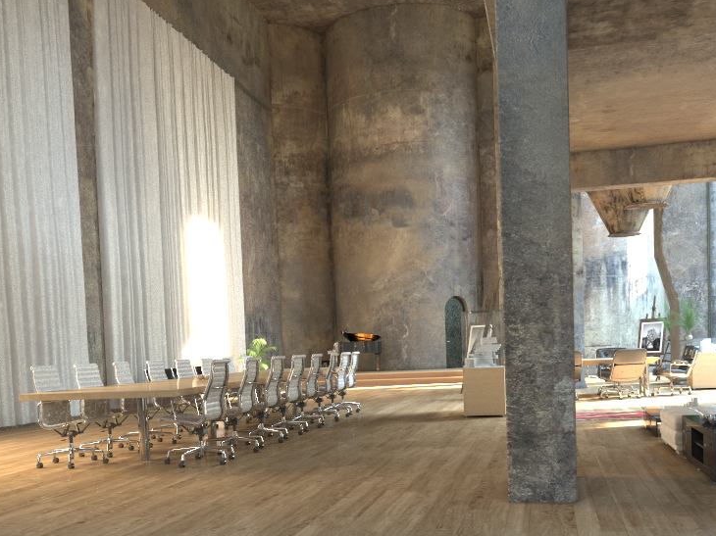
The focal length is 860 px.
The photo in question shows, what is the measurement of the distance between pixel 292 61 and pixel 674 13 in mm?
23978

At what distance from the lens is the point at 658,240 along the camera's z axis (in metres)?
19.6

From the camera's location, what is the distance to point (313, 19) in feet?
95.1

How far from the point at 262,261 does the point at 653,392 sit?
14123 mm

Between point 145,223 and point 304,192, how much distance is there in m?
10.8

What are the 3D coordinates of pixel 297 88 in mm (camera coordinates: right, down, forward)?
(-1968, -5730, 29319)

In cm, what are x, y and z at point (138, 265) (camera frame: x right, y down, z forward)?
(-459, -5, 1824)

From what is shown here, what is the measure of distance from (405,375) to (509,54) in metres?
19.5

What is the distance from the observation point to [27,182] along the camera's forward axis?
1456 cm

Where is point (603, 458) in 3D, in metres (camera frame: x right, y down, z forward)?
(2.20, 1.69, 7.58)

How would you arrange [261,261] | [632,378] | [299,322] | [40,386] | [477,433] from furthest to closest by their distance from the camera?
1. [299,322]
2. [261,261]
3. [632,378]
4. [477,433]
5. [40,386]

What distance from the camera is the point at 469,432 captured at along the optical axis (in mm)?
10271

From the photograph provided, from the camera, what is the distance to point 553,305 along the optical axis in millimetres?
5654

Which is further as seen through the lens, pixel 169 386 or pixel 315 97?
pixel 315 97

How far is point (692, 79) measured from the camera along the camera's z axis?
9.91 meters

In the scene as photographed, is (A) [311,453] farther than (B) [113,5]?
No

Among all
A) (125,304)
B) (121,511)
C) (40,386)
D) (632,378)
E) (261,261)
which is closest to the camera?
(121,511)

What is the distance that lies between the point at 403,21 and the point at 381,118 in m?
2.96

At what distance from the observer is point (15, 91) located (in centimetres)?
1455

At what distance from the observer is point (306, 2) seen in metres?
27.7

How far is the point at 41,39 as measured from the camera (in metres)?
15.5

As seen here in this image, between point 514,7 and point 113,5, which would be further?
point 113,5

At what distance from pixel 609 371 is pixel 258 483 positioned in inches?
396
